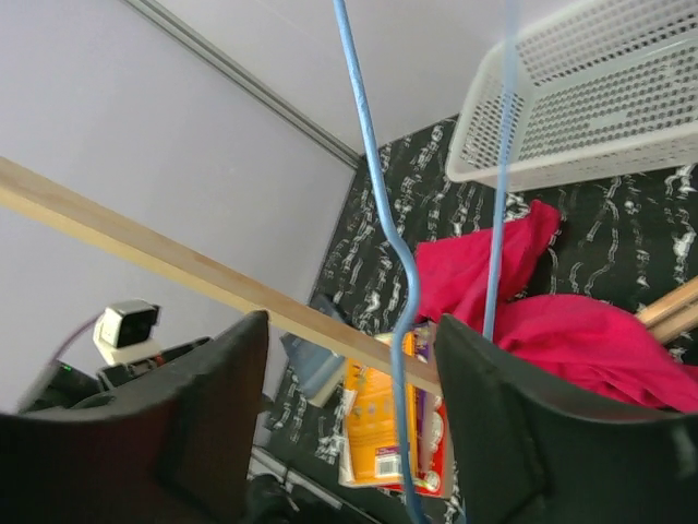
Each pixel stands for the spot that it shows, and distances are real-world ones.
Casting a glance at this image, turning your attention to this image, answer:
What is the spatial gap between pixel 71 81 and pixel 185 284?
72.0 cm

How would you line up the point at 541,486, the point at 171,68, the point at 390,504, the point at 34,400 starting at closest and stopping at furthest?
1. the point at 541,486
2. the point at 34,400
3. the point at 390,504
4. the point at 171,68

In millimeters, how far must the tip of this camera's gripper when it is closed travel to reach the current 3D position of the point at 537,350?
357

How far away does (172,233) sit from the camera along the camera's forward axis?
0.85m

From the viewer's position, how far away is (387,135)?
101.4 centimetres

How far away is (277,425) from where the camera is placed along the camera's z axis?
87.7 centimetres

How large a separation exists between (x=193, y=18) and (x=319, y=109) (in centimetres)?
31.0

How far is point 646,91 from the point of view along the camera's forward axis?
0.56 m

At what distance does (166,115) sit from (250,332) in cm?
86.9

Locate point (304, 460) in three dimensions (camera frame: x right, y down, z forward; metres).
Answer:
(-0.087, 0.348, 0.765)

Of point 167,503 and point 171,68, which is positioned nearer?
point 167,503

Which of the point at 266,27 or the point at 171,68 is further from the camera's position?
the point at 171,68

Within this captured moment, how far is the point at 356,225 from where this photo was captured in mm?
982

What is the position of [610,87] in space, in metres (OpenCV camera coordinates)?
(0.366, -0.255, 0.602)

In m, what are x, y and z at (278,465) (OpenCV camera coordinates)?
(-0.143, 0.379, 0.811)

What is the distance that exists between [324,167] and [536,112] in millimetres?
533

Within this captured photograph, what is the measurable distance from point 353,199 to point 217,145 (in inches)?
13.17

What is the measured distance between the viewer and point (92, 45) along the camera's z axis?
0.78m

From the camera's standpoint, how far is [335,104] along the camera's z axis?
0.96m

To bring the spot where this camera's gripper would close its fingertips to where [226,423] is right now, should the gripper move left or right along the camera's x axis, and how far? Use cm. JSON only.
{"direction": "left", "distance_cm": 2.9}

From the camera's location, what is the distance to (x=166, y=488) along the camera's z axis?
0.07m

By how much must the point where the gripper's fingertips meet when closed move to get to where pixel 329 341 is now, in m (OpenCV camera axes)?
(-0.016, 0.038, 0.179)

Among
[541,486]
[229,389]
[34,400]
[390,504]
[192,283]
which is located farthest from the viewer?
[390,504]

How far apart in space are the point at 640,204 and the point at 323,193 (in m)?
0.71

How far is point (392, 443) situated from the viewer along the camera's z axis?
0.56 meters

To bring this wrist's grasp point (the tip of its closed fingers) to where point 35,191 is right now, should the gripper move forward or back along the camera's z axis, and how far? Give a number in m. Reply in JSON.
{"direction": "forward", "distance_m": 0.073}
